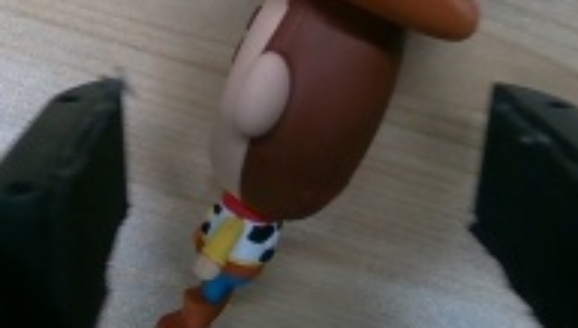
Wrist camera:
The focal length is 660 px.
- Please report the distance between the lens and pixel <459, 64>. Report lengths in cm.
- 11.2 cm.
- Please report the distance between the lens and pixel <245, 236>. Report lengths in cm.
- 9.8 cm.
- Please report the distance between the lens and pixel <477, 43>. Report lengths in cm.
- 11.2 cm.
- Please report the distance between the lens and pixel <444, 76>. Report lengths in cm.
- 11.3 cm.
